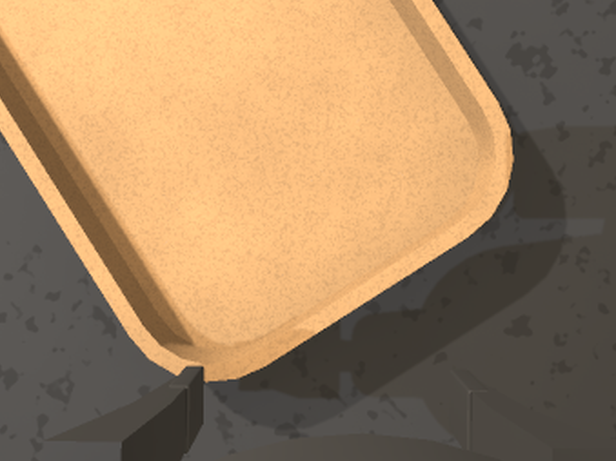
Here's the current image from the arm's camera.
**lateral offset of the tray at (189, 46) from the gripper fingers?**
4.9 cm left, approximately.

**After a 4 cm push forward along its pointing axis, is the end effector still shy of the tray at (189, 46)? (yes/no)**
no

